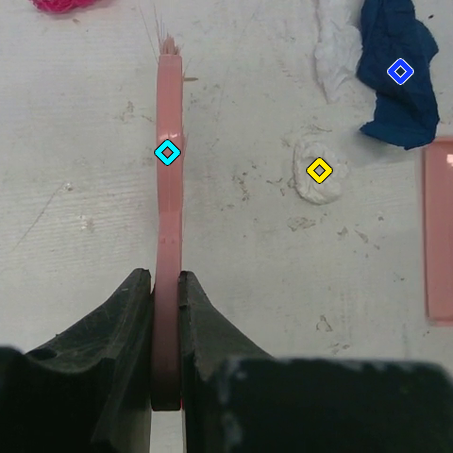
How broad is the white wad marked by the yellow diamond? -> 4.6 centimetres.
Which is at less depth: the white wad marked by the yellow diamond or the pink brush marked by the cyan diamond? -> The pink brush.
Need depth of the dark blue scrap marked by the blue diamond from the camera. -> 30.4 centimetres.
